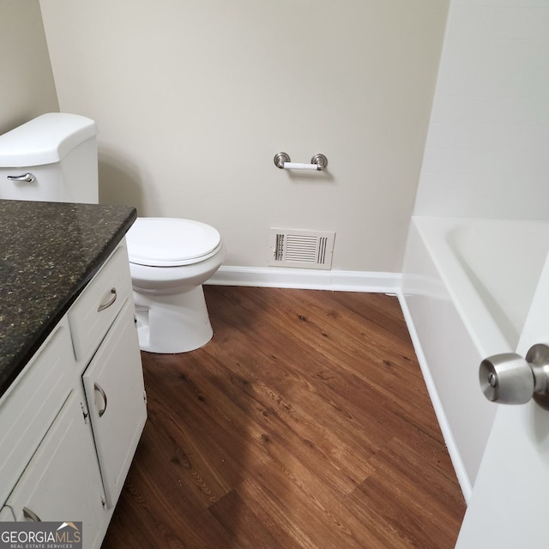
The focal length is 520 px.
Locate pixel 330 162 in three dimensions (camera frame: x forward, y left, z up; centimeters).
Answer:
(229, -25, 49)

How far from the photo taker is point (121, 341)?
1.34 metres

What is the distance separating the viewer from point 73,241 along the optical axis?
3.78 ft

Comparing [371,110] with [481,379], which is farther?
[371,110]

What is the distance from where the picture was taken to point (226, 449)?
1673mm

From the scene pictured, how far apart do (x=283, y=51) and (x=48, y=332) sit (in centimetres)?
159

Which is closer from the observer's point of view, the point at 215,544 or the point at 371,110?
the point at 215,544

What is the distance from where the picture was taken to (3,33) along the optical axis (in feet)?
6.03

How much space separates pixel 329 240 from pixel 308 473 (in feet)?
3.81

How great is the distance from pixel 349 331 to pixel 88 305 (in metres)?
1.37

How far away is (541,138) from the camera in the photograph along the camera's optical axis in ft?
7.10

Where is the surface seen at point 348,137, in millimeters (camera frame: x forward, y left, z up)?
(2232, -318, 586)

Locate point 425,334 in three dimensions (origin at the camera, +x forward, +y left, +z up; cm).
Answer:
(207, -60, -24)

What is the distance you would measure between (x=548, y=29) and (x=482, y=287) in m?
1.01

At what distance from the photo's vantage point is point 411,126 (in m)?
2.20

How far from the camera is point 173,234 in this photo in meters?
1.98

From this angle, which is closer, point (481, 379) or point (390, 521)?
point (481, 379)

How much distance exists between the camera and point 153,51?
82.4 inches

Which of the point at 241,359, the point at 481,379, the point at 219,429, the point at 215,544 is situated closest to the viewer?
the point at 481,379

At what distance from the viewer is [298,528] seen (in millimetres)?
1449

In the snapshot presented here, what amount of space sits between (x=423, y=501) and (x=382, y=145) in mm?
1414

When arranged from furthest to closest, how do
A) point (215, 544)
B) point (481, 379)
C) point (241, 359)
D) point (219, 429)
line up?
1. point (241, 359)
2. point (219, 429)
3. point (215, 544)
4. point (481, 379)

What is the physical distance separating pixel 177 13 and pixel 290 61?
47cm
